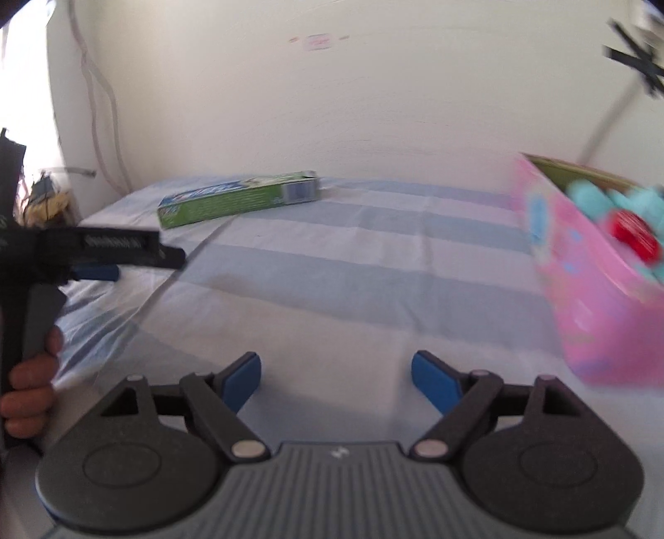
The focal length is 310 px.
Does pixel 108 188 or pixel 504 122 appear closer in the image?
pixel 504 122

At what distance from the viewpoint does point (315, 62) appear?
0.355 meters

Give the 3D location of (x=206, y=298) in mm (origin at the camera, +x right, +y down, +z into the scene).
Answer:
(-95, 7, 203)

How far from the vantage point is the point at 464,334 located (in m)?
0.162

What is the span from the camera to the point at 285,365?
0.507 ft

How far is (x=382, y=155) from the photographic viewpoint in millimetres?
417

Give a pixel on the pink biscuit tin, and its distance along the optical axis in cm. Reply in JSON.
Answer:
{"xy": [589, 265], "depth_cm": 13.0}

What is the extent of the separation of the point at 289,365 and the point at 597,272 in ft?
0.567

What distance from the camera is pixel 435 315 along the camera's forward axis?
175mm

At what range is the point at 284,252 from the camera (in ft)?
0.802

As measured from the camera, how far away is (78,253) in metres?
0.149

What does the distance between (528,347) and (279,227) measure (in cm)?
23.0

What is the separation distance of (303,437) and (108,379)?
12.9 cm

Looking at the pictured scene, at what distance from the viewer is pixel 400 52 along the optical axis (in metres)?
0.315

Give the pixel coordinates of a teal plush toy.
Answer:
(618,200)

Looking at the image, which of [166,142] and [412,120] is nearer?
[412,120]

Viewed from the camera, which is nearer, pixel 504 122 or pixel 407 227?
pixel 407 227

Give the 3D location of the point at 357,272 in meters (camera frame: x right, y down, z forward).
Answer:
(0.011, -0.011, 0.215)

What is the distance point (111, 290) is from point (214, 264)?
0.104m
